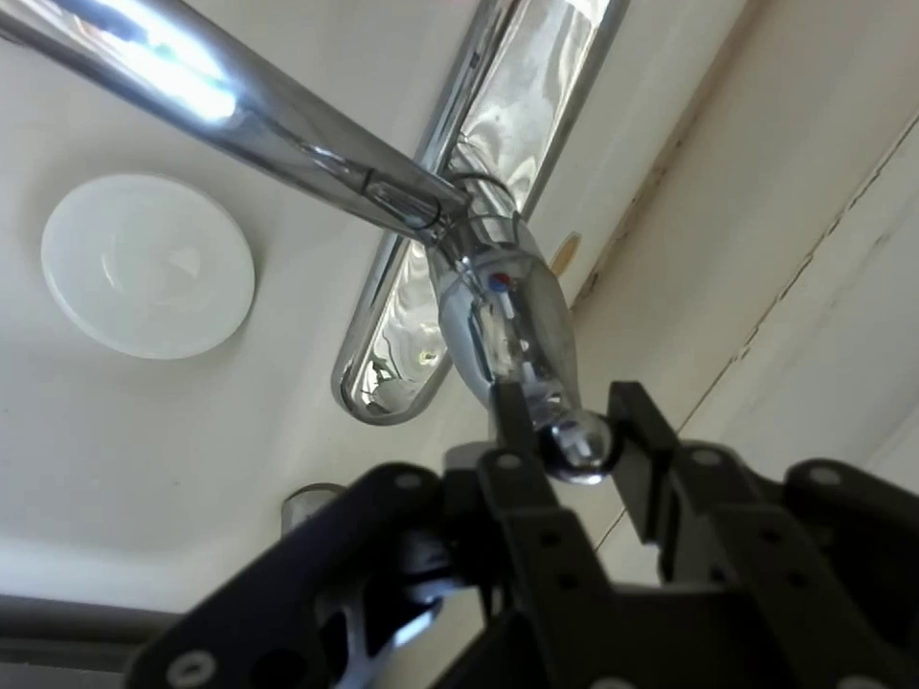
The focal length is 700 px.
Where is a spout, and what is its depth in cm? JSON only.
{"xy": [235, 110], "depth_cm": 18.4}
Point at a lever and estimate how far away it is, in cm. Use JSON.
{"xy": [506, 315], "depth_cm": 23.4}
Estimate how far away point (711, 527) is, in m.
0.10
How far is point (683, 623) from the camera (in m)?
0.09
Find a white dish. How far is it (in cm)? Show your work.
Position in the image: (148, 265)
Opposite edges: (40, 255), (254, 278)
Span in the image = √((254 - 40)² + (278 - 255)²) = 215 px
Real span ≈ 13.9 cm
Distance from the camera = focal length × real span / span in the image = 700 × 13.9 / 215 = 45.3 cm
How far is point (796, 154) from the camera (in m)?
0.27
